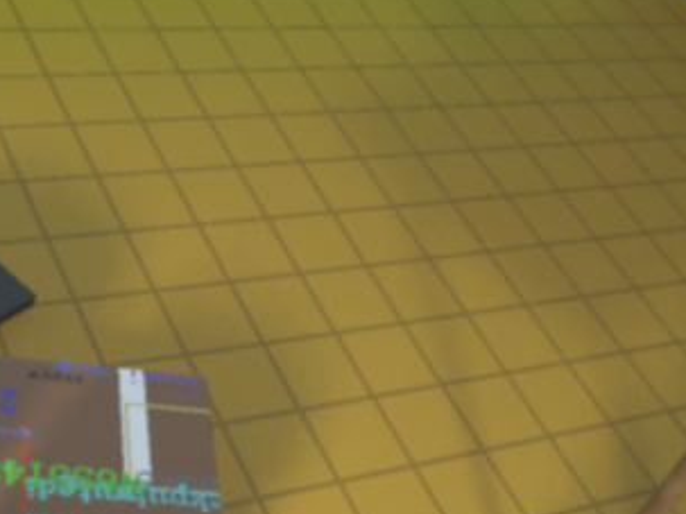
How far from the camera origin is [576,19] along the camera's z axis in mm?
967

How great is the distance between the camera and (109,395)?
543 millimetres

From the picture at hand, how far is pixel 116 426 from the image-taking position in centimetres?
53.3

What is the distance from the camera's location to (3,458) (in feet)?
1.656
